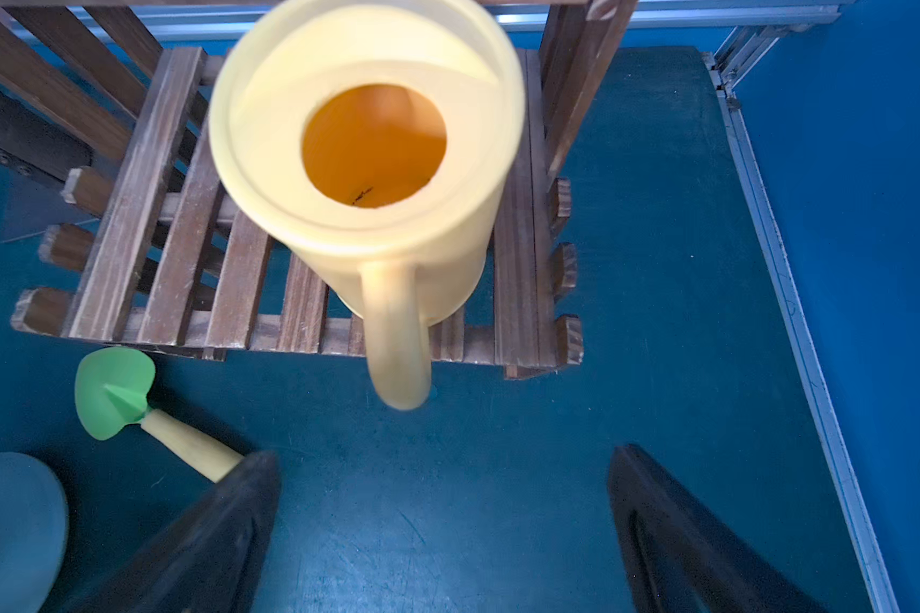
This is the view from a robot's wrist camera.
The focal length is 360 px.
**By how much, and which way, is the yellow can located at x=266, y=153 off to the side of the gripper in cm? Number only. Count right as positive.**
-4.5

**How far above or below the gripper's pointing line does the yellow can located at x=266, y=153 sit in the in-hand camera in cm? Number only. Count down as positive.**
-7.1

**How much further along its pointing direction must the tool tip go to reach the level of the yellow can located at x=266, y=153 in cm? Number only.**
4.0

